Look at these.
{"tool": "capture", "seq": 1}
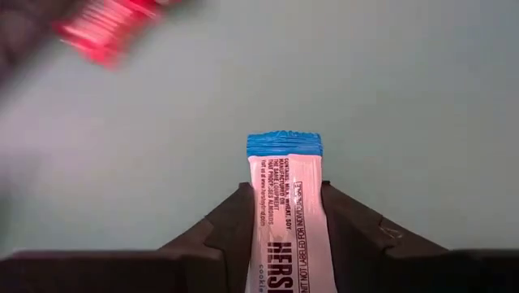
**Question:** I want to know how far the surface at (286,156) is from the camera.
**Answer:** ~10.2 centimeters

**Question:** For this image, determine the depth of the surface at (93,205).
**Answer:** ~20.6 centimeters

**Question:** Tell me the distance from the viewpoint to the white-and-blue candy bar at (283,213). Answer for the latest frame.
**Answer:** ~9.3 centimeters

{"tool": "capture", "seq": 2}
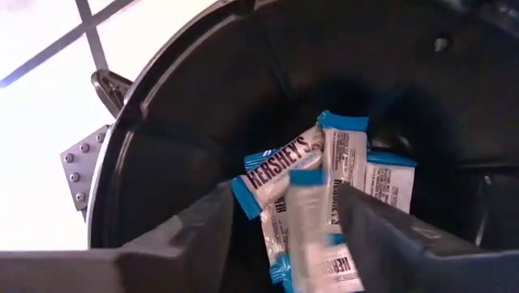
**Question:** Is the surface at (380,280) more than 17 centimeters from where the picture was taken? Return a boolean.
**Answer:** false

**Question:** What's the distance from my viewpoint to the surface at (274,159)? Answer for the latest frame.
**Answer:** ~15.2 centimeters

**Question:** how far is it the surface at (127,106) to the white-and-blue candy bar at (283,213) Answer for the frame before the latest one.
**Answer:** ~20.0 centimeters

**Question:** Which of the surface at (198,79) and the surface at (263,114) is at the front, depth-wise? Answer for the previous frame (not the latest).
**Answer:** the surface at (263,114)

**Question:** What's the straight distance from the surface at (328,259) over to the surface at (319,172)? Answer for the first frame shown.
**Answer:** ~3.0 centimeters

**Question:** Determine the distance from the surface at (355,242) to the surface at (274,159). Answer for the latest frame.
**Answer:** ~7.3 centimeters

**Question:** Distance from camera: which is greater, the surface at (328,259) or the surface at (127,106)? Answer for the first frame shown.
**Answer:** the surface at (127,106)

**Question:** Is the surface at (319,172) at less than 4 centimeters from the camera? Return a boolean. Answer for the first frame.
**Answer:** false

